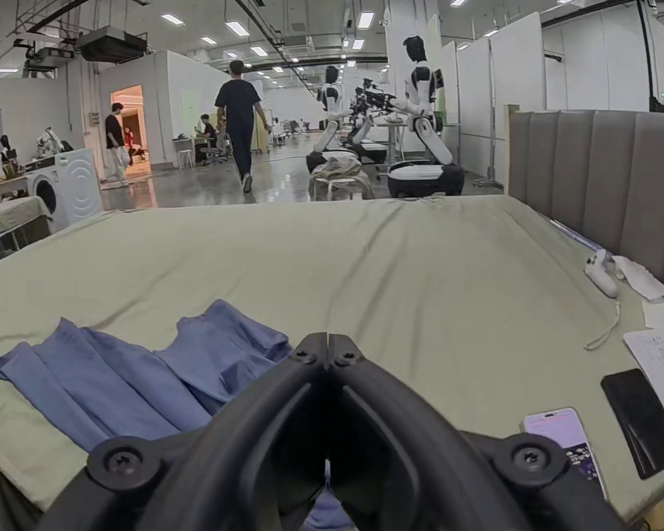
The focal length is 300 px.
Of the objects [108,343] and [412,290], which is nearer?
[108,343]

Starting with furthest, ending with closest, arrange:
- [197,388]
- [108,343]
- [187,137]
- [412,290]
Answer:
1. [187,137]
2. [412,290]
3. [108,343]
4. [197,388]

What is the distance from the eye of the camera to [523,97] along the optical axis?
2114 mm

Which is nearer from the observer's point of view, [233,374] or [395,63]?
[233,374]

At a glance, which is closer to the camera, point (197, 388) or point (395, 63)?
point (197, 388)

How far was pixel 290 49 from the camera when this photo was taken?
696.1 centimetres

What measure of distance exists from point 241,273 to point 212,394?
0.340 m

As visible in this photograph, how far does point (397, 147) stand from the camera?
4710 mm

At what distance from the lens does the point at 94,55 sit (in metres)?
4.092

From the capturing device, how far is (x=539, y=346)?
0.359 meters

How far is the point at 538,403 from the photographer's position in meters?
0.278

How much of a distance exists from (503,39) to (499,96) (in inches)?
25.13

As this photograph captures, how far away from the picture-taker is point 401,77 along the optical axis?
199.85 inches

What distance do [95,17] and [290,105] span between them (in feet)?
20.325

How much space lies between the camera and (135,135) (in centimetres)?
636.8

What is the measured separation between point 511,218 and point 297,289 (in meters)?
0.703

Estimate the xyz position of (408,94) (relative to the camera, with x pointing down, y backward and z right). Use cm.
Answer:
(-160.5, -244.3, 75.2)

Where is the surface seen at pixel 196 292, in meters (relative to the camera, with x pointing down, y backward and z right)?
(0.061, -0.551, -0.267)

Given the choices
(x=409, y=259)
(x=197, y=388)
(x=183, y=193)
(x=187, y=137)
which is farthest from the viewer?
(x=187, y=137)

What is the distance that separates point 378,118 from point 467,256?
454.0cm

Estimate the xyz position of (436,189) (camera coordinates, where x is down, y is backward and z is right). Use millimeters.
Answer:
(-649, -2451, 930)

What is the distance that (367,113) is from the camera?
15.178ft

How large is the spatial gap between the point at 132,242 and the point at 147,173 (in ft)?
23.333
